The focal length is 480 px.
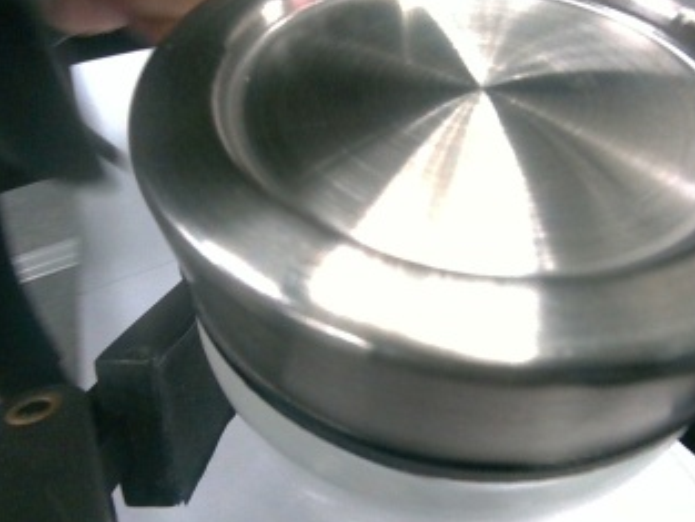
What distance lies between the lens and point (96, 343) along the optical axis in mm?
234

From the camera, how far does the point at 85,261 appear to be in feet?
0.88

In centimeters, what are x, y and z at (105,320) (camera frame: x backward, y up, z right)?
(-24.0, -2.9, -11.5)

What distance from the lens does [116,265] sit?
0.26 meters

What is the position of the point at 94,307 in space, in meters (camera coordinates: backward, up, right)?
(-0.247, -0.023, -0.123)

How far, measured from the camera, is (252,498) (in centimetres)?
18.0

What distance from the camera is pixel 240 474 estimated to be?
186mm

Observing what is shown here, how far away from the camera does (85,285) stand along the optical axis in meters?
0.26

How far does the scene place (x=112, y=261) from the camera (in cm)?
26.6

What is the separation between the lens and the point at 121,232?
10.98 inches

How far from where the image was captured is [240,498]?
0.18 meters
